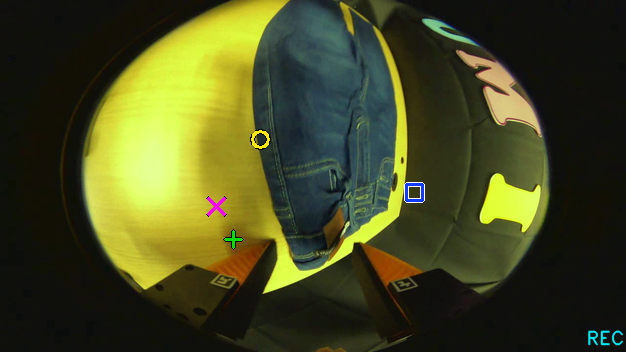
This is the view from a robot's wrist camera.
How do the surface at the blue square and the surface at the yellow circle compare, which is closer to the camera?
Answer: Looks like the surface at the yellow circle.
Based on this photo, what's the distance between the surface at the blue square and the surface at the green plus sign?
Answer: Close to 20.5 inches.
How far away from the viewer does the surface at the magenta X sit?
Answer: 4.2 inches, roughly.
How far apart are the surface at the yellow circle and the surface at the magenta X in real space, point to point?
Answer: The distance is about 2.8 inches.
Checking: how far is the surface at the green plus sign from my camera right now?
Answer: Somewhere near 4.6 inches.
